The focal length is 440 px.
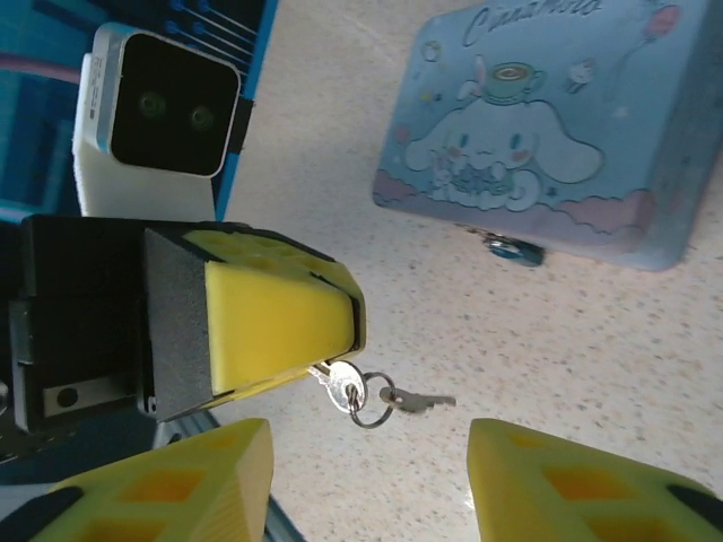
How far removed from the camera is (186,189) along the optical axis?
166mm

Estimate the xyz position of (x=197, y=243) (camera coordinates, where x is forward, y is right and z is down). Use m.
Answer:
(0.127, -0.048, -0.009)

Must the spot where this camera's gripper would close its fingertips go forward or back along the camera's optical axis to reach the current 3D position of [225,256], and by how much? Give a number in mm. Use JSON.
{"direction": "forward", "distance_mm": 27}

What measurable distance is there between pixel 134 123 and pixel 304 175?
0.41 metres

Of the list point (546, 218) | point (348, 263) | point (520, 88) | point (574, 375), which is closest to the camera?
point (546, 218)

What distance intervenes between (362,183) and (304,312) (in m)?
0.35

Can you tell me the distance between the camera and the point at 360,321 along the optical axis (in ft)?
0.38

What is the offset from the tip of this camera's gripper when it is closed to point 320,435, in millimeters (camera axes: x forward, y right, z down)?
(335, -43, 121)

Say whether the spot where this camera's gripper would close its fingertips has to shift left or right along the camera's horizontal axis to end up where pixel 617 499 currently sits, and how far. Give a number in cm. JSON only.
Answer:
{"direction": "right", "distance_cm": 3.4}

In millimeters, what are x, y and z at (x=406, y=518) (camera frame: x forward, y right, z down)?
(330, 32, 183)

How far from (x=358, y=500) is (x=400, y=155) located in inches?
11.16

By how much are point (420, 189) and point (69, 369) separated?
0.20 m

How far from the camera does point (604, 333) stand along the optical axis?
0.808ft

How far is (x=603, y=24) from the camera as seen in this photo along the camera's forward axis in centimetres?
19.7

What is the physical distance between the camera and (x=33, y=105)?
62.1 cm

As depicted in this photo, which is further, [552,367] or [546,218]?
[552,367]

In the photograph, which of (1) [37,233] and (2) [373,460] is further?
(2) [373,460]

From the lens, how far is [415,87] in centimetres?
29.2

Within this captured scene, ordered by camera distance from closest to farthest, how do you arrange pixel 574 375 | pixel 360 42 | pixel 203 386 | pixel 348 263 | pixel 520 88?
pixel 203 386 → pixel 520 88 → pixel 574 375 → pixel 348 263 → pixel 360 42

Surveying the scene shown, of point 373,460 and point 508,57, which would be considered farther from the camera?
point 373,460

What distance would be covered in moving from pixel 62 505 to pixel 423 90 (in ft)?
0.93

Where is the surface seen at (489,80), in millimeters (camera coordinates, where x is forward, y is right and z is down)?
(243, 70, -108)

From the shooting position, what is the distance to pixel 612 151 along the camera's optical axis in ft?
0.61

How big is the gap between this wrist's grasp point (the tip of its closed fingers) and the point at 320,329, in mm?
32

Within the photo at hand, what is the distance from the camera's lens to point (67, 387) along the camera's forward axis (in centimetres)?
13.8

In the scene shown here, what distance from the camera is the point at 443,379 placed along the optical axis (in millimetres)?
327

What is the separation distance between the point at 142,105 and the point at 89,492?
4.74 inches
